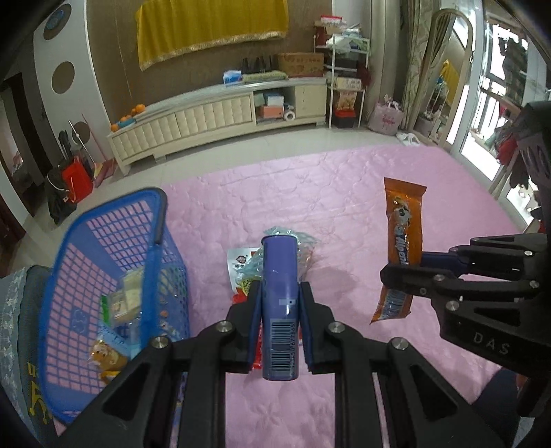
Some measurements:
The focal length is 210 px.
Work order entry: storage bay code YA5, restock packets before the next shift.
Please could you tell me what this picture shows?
It shows black robotic grippers among colourful packets on a pink surface, with a blue box to the left and household furniture behind.
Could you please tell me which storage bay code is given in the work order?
The storage bay code is YA5.
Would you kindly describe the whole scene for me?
Black robotic arms reach over a wide pink surface, where a dark blue tube-like item, an orange packet and a few other packets can be seen. An open blue box with some items inside stands on the left. Behind the surface are a long cream cabinet, a yellow cloth hanging above it and a white shelf rack.
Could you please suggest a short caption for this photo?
Robot arms at work over a pink-covered surface in a lived-in room.
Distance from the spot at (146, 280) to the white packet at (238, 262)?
My estimate is 14.9 cm.
